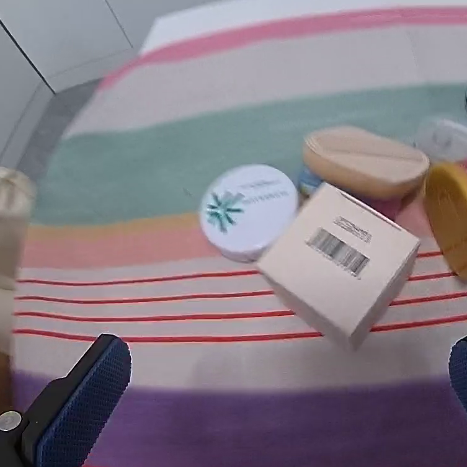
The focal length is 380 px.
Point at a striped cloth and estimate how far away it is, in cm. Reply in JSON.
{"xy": [354, 407], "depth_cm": 16.5}
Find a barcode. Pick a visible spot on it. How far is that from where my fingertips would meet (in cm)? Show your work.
Where the fingertips would meet: pixel (288, 329), depth ~ 13.1 cm
Barcode: pixel (344, 260), depth ~ 15.2 cm
Forward = object depth - fingertip depth = 15.2 - 13.1 = 2.1 cm
Right of the fingertips ~ 2.3 cm
Down from the fingertips ~ -2.3 cm
Straight-line distance = sqrt(forward**2 + right**2 + down**2) = sqrt(2.1**2 + 2.3**2 + (-2.3)**2) = 3.9 cm
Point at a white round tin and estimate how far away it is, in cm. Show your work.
Location: (250, 211)
Edge pixels: (212, 245), (282, 171)
Apparent size = sqrt((282 - 212)**2 + (245 - 171)**2) = 102 px
Physical size ~ 5.7 cm
Distance = focal length * physical size / apparent size = 380 * 5.7 / 102 = 21.2 cm
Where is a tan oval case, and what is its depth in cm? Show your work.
Location: (366, 168)
Edge pixels: (304, 144), (422, 183)
Apparent size = sqrt((422 - 304)**2 + (183 - 144)**2) = 124 px
Physical size ~ 6.3 cm
Distance = focal length * physical size / apparent size = 380 * 6.3 / 124 = 19.3 cm
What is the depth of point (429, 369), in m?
0.166
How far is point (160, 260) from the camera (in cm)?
22.0
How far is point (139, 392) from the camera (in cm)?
18.4
